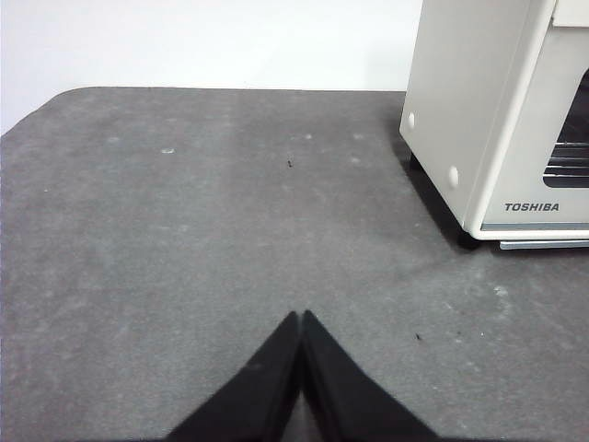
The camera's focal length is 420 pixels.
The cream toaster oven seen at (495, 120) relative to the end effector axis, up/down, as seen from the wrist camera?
3.7 centimetres up.
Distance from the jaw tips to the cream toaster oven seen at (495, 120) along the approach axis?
17.7 centimetres.
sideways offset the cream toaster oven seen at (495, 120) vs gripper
12.6 centimetres to the right.
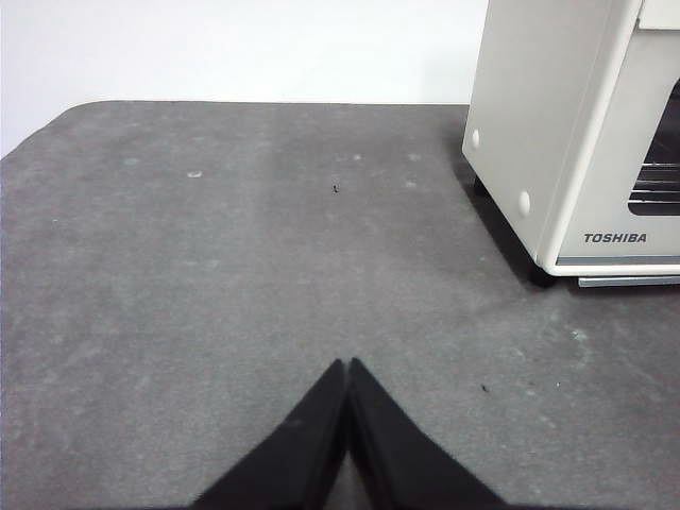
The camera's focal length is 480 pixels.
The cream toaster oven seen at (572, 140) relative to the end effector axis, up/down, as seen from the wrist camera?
3.6 centimetres up.
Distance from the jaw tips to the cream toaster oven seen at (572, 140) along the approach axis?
17.8 centimetres.
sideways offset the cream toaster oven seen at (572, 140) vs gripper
12.7 centimetres to the right.
